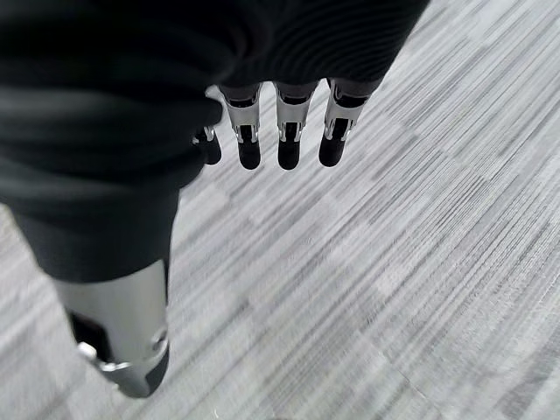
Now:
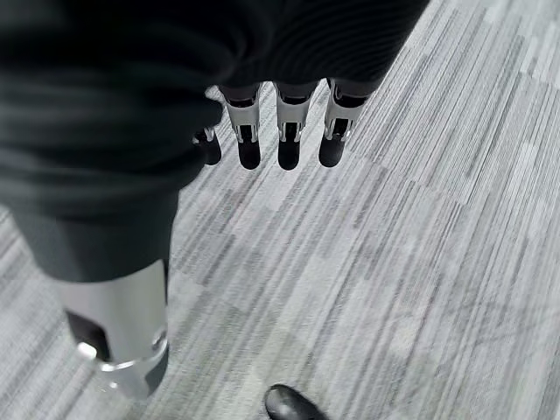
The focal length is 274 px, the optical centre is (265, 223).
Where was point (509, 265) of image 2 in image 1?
[521, 242]
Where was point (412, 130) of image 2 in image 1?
[453, 108]
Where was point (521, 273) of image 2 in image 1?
[533, 252]
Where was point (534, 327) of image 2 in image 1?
[533, 304]
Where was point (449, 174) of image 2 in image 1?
[480, 151]
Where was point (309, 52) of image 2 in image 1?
on the gripper
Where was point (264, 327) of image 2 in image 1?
[269, 240]
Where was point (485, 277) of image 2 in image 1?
[491, 247]
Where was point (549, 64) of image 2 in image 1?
out of view
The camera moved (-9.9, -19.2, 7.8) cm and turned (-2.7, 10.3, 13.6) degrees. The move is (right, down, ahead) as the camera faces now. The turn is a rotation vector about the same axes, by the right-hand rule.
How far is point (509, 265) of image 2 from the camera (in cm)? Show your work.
In image 1: (521, 242)
Lens distortion: small
Corrected for the turn = (521, 242) rotated by (2.7, -10.3, -13.6) degrees = (438, 180)
Parallax in y = 180 - 265 = -85 px
Pixels from centre = 180 - 223 = -43 px
Depth = (focal length * move down - pixels from centre * move ahead) / parallax = (274 * (-19.2) - (-43) * 7.8) / (-85) = (-5260.8 - (-335.4)) / (-85) = -4925.4 / (-85) = 57.9 cm
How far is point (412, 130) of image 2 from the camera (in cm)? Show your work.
In image 1: (453, 108)
Lens distortion: small
Corrected for the turn = (453, 108) rotated by (2.7, -10.3, -13.6) degrees = (361, 71)
Parallax in y = 71 - 130 = -59 px
Pixels from centre = 71 - 223 = -152 px
Depth = (focal length * move down - pixels from centre * move ahead) / parallax = (274 * (-19.2) - (-152) * 7.8) / (-59) = (-5260.8 - (-1185.6)) / (-59) = -4075.2 / (-59) = 69.1 cm
